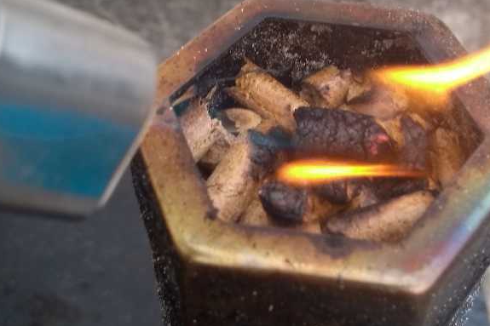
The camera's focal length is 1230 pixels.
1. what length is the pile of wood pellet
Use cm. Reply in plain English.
close to 4.6 cm
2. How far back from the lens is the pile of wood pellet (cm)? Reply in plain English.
Around 20.1 cm.
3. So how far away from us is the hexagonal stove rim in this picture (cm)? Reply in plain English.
Depth: 17.6 cm.
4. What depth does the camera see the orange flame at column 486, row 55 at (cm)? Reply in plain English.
20.4 cm.
